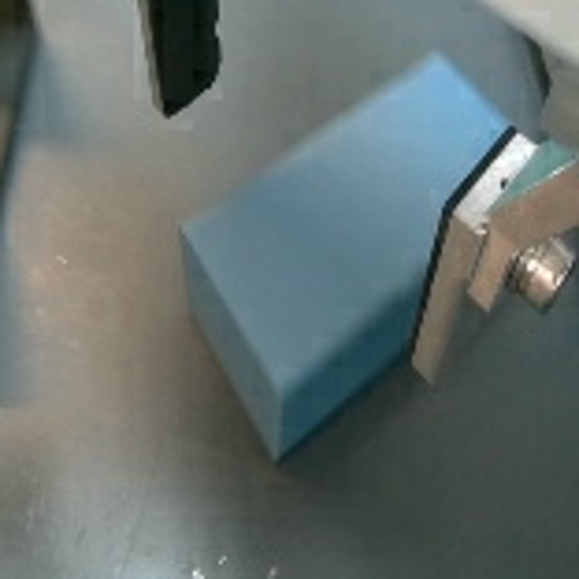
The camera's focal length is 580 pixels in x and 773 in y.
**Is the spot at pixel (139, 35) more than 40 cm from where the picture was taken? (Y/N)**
N.

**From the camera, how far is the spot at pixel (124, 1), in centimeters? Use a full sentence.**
Looking through the camera, the spot at pixel (124, 1) is about 25.3 cm away.

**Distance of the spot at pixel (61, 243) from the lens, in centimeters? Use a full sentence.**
In this image, the depth of the spot at pixel (61, 243) is roughly 19.4 cm.

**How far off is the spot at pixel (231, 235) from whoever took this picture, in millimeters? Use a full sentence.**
Looking through the camera, the spot at pixel (231, 235) is about 159 mm away.

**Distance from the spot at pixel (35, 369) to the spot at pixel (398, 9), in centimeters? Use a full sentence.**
The segment joining the spot at pixel (398, 9) and the spot at pixel (35, 369) has a length of 18.8 cm.

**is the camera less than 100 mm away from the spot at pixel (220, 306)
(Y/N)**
N.

